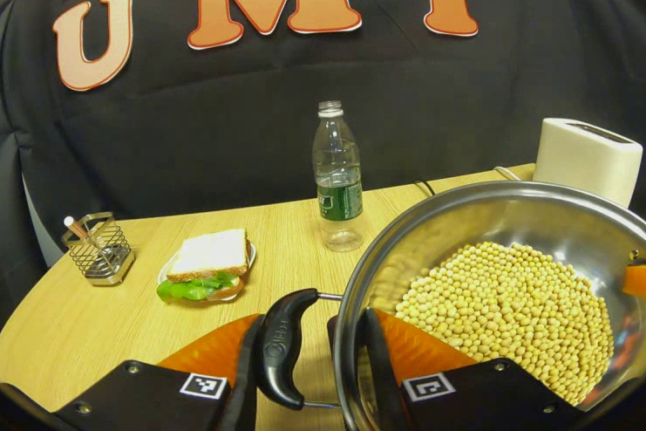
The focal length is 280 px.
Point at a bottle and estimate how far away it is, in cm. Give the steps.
Pixel: (336, 157)
Edge pixels: (316, 178), (360, 174)
Apparent size = √((360 − 316)² + (178 − 174)²) = 44 px
Real size ≈ 5.4 cm
Depth = focal length × real size ÷ apparent size = 280 × 5.4 ÷ 44 = 34.4 cm
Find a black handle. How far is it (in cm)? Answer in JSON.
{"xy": [282, 334], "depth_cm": 10.7}
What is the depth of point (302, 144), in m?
0.580
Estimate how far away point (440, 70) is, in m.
0.507
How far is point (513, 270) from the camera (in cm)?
16.6
